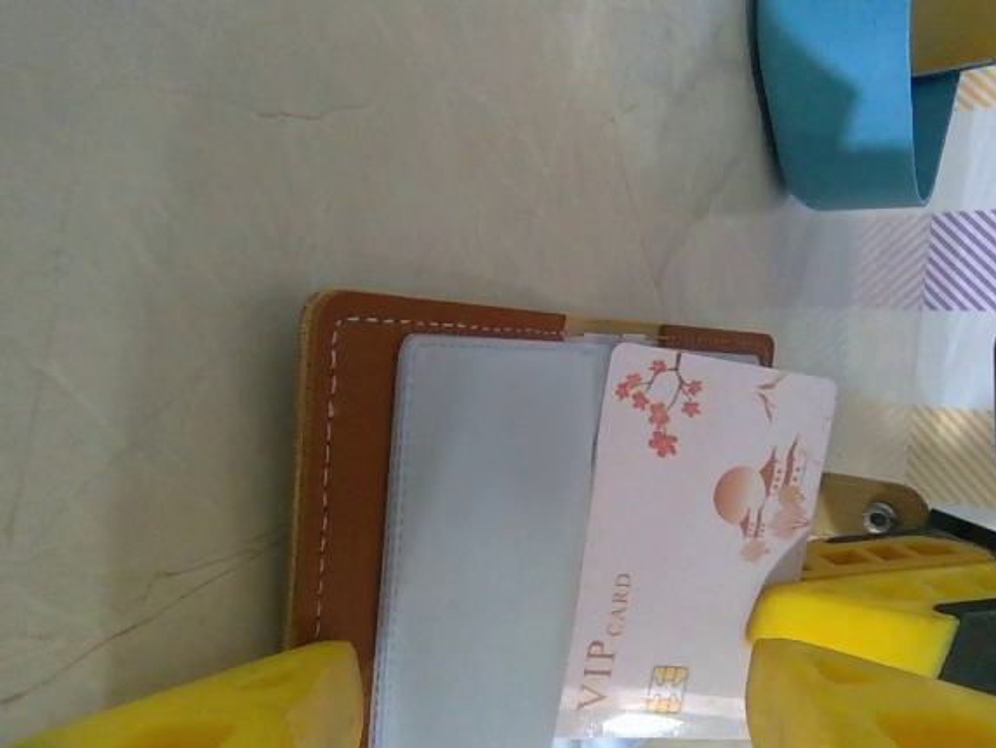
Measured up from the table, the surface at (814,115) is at 19 mm.
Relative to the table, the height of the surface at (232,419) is 0 mm.
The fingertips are 31 mm off the table.
